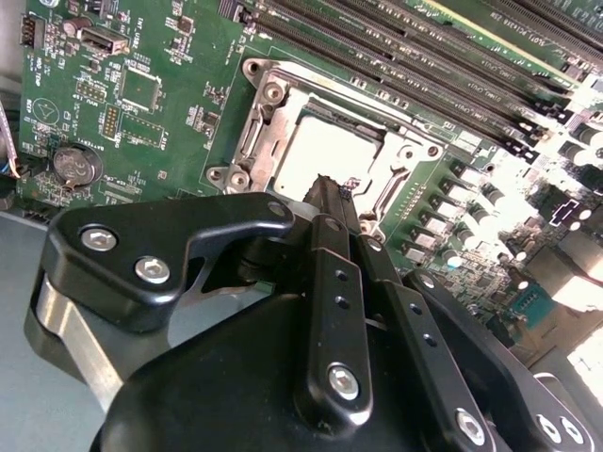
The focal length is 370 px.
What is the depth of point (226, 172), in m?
0.190
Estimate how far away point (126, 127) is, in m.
0.180
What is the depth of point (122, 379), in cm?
6.2
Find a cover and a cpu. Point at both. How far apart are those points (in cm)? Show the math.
Cover: at (267, 122), depth ≈ 17.4 cm
Cpu: at (320, 151), depth ≈ 17.7 cm
Gap in the image plane ≈ 2.8 cm
Depth gap = 17.7 − 17.4 = 0.3 cm
Straight-line distance = √(gap in the image plane² + depth gap²) = √(2.8² + 0.3²) = 2.8 cm
